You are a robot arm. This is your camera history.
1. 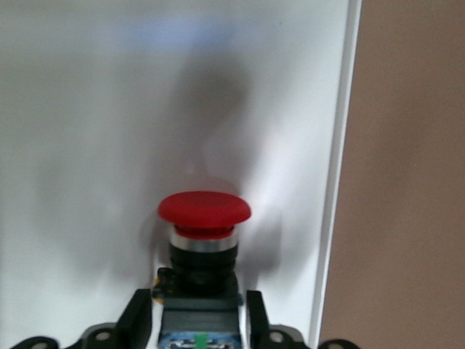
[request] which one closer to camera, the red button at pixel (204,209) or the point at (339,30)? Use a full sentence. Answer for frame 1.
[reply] When the red button at pixel (204,209) and the point at (339,30) are compared by distance to the camera, the closer is the red button at pixel (204,209).
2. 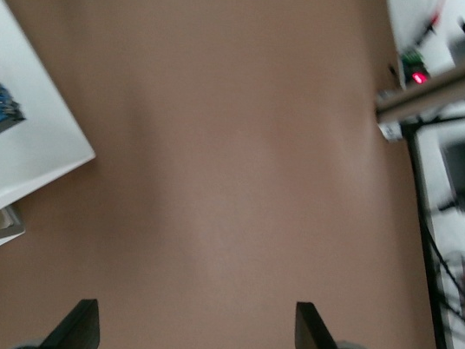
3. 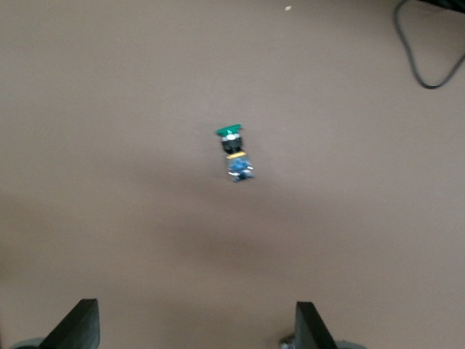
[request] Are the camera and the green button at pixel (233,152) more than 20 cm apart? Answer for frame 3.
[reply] Yes.
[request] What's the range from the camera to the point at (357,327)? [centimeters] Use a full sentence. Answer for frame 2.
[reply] The distance between the camera and the point at (357,327) comes out to 53.2 cm.
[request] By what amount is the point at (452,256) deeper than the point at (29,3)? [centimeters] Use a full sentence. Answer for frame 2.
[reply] The point at (452,256) sits deeper in the scene than the point at (29,3), by 7.6 cm.
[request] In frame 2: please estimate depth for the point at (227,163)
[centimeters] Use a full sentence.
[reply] Seen from the camera, the point at (227,163) lies at a depth of 51.4 cm.
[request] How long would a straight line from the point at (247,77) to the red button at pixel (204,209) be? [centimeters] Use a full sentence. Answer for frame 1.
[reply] A string stretched from the point at (247,77) to the red button at pixel (204,209) would measure 7.3 cm.
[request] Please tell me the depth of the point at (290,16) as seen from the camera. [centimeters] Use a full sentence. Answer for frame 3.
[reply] Measured from the camera, the point at (290,16) is 49.0 cm away.
